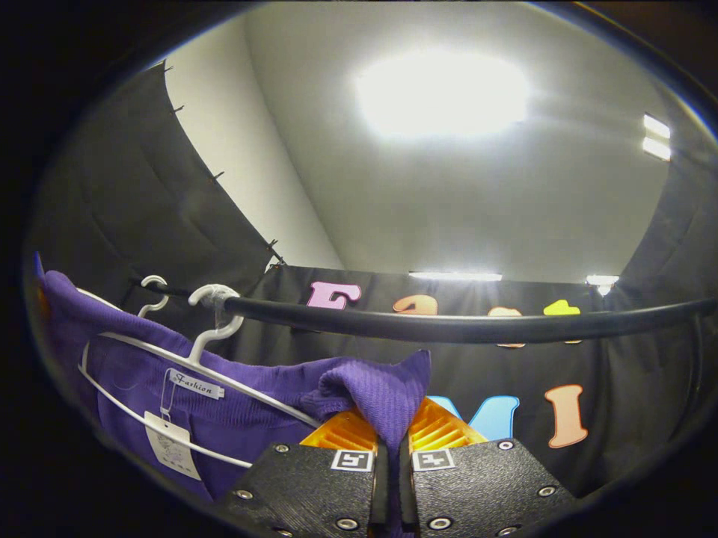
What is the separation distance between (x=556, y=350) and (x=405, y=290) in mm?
740

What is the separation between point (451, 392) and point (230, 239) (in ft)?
4.409

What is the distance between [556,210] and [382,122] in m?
1.892

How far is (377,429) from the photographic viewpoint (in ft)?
0.274

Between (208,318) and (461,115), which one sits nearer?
(208,318)

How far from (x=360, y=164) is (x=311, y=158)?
0.536 meters

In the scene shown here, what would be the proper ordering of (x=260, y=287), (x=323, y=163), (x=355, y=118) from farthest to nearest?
(x=323, y=163) → (x=355, y=118) → (x=260, y=287)

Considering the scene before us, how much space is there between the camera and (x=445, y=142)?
5.390ft

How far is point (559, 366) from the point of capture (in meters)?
0.556

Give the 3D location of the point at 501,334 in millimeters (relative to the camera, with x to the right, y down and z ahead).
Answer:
(72, 38, 103)

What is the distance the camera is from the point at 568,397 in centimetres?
43.5

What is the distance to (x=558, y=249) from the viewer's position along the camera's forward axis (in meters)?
2.037

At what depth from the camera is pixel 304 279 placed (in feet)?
4.212

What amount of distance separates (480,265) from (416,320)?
2.936 m

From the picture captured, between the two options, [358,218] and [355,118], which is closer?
[355,118]

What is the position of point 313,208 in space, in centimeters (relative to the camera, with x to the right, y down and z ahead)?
(-57.4, -82.4, 281.2)

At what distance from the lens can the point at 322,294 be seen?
1164 mm

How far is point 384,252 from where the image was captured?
3099 millimetres

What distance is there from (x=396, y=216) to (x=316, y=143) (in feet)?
4.019

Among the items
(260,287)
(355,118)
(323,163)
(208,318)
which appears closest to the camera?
(208,318)

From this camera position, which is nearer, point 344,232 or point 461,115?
point 461,115

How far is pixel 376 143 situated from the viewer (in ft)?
6.129

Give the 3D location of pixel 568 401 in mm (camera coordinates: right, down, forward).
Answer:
(644, 489, 425)
